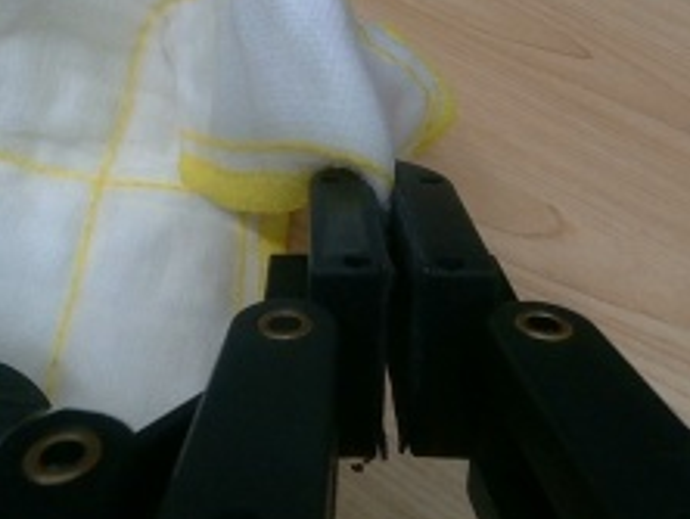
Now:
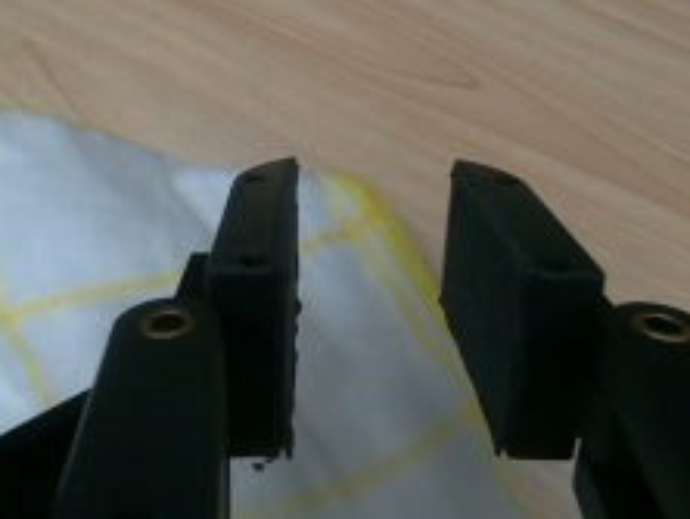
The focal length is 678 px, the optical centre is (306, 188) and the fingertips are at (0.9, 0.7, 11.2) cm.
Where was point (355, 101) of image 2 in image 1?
[476, 64]
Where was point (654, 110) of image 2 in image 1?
out of view
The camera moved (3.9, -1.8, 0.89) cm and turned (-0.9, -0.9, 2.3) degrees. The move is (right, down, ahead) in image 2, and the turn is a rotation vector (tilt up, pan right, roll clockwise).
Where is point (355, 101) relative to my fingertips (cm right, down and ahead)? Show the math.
Match in image 1: (476, 64)
Lens distortion: small
Corrected for the turn = (476, 64) rotated by (0.9, 0.9, -2.3) degrees = (483, 45)
Shift in x = 483 − 355 = 128 px
Pixels from centre = 483 − 306 = 177 px
Depth = (focal length × move right − pixels from centre × move ahead) / shift = (678 × 3.9 − 177 × 0.89) / 128 = (2644.2 − 157.53) / 128 = 2486.67 / 128 = 19.4 cm
Right of the camera = (x − centre x) × depth / focal length = (355 − 306) × 19.4 / 678 = 1.4 cm
Down from the camera = (y − centre y) × depth / focal length = (101 − 188) × 19.4 / 678 = -2.5 cm
Offset = (right, down, depth) − fingertips = (1.4, -2.5, 19.4) − (0.9, 0.7, 11.2) = (0.5, -3.2, 8.2) cm
Between the fingers? no
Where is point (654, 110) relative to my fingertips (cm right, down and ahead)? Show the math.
Match in image 1: out of view, so can't triangulate
Depth ≈ 19.5 cm
Right of the camera = (x − centre x) × depth / focal length = (654 − 306) × 19.5 / 678 = 10.0 cm
Down from the camera = (y − centre y) × depth / focal length = (110 − 188) × 19.5 / 678 = -2.2 cm
Offset = (right, down, depth) − fingertips = (10.0, -2.2, 19.5) − (0.9, 0.7, 11.2) = (9.1, -2.9, 8.3) cm
Between the fingers? no
